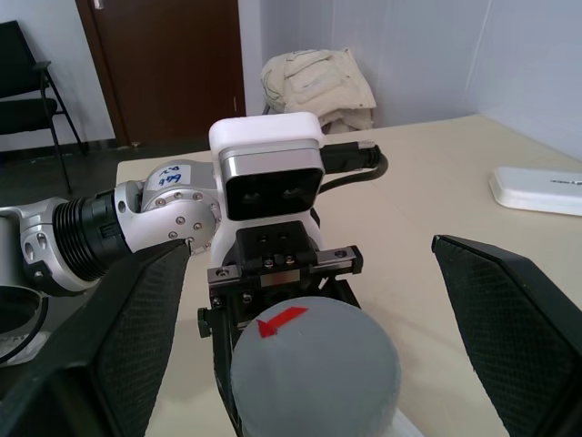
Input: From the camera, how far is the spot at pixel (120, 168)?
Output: Approximately 21.7 in.
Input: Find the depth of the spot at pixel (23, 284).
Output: Approximately 9.1 in.
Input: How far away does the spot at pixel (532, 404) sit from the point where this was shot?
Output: Approximately 2.5 in.
